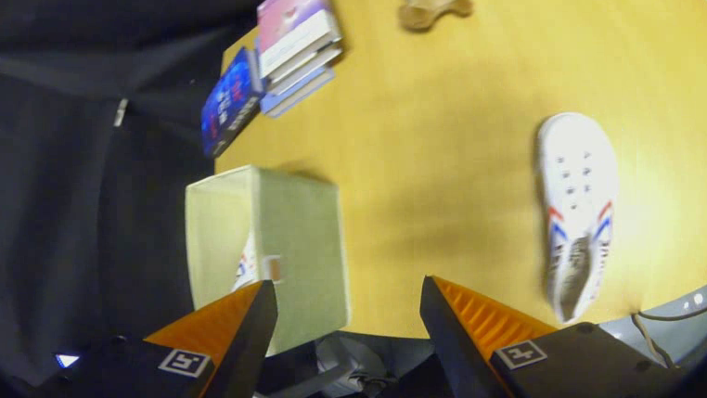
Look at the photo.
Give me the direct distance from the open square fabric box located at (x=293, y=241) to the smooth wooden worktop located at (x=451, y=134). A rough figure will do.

approx. 26 centimetres

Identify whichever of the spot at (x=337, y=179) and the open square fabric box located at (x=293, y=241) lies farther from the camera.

the spot at (x=337, y=179)

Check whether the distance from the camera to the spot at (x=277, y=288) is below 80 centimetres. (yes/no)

yes

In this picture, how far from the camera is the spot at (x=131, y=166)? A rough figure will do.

approx. 88 centimetres

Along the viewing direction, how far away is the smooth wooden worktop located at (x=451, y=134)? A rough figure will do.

approx. 38 centimetres

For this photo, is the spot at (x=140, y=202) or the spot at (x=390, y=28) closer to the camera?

the spot at (x=390, y=28)

